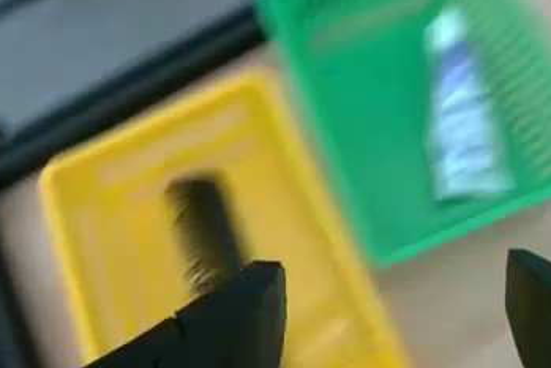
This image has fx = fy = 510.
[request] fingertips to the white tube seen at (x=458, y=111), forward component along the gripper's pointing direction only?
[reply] Still 16.1 centimeters.
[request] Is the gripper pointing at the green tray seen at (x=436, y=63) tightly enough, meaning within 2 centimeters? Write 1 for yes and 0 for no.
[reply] 0
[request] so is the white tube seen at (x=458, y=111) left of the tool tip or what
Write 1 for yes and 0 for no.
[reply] 0
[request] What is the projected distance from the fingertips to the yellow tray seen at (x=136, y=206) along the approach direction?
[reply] Roughly 15.3 centimeters.
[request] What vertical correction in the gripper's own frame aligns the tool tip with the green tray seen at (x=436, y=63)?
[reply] The up/down move of the end effector in its own frame that lines it up with the green tray seen at (x=436, y=63) is 2.0 centimeters up.
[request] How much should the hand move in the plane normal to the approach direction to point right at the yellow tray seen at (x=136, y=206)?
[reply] Shift 12.2 centimeters to the left and 5.0 centimeters down.
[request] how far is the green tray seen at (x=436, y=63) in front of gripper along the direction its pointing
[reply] Close to 18.1 centimeters.
